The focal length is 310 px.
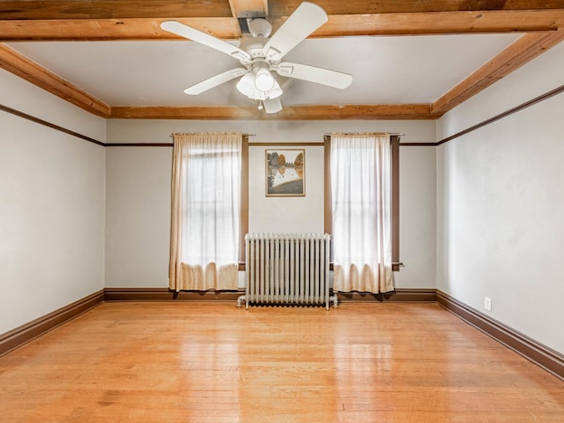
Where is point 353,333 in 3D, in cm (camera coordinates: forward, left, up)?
(317, -73, -123)

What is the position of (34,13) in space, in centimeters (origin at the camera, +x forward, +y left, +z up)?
(203, 163, 131)

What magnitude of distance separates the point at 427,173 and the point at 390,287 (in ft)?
5.32

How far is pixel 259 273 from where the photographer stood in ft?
13.1

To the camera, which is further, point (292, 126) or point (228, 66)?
point (292, 126)

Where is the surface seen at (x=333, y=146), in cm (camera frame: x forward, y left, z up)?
(419, -68, 87)

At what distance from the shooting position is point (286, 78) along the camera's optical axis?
3125 mm

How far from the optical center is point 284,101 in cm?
387

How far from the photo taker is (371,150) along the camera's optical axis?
418 centimetres

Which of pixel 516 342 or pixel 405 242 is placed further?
pixel 405 242

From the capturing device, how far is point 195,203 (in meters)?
4.18

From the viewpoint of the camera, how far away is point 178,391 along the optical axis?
6.98 ft

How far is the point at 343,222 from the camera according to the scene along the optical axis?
4.16m

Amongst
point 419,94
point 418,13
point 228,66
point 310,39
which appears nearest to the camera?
point 418,13

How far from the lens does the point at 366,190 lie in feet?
13.6

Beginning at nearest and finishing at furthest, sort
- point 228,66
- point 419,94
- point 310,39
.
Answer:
point 310,39
point 228,66
point 419,94

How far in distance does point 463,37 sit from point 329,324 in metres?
2.90

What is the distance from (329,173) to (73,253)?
332 cm

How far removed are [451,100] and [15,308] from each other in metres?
4.88

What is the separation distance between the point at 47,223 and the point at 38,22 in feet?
6.60

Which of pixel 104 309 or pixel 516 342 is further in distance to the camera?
pixel 104 309

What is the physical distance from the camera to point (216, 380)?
7.47 ft

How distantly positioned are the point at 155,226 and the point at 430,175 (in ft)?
12.5
